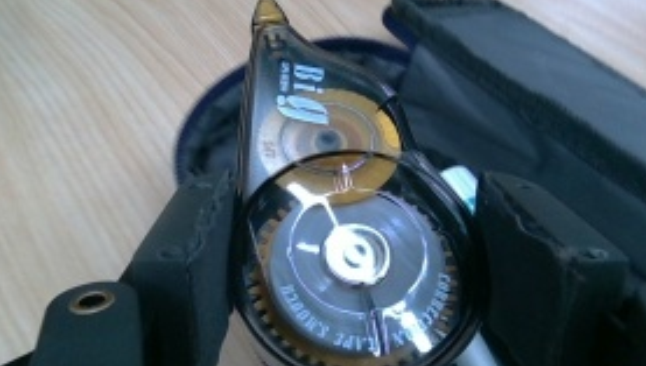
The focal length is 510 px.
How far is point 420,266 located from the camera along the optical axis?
0.089 metres

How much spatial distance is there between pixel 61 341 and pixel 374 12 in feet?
0.883

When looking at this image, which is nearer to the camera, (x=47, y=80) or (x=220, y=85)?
(x=220, y=85)

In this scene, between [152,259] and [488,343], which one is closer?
[152,259]

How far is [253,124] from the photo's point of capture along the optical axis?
0.112 metres

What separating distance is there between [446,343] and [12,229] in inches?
7.39

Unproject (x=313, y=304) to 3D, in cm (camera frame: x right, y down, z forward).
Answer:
(-0.2, 2.0, 8.6)

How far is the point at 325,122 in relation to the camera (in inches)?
4.45

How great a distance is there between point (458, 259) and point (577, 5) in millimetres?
279

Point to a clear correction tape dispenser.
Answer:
[334, 213]

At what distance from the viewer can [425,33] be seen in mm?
218

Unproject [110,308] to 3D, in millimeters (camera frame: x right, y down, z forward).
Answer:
(-28, 16, 66)

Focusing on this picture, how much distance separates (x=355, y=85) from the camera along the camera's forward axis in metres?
0.121

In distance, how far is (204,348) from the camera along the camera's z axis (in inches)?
2.99

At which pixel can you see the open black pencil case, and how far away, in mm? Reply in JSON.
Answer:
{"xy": [565, 122], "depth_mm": 182}

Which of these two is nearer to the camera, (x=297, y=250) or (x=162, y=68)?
(x=297, y=250)

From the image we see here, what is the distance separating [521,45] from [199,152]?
0.511 feet

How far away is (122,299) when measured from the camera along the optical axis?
0.221 feet

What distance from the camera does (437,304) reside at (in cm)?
8.7
